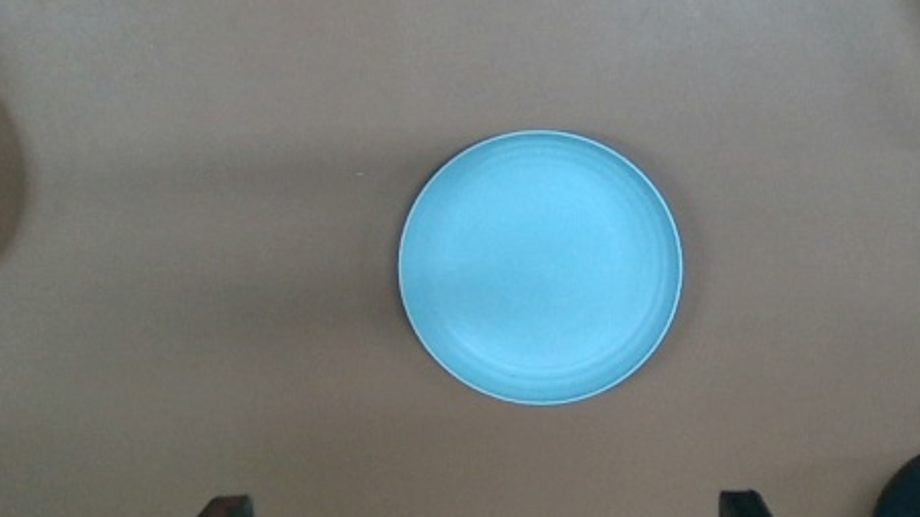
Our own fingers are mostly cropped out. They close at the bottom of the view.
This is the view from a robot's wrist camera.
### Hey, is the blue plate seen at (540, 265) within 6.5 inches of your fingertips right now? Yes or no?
No

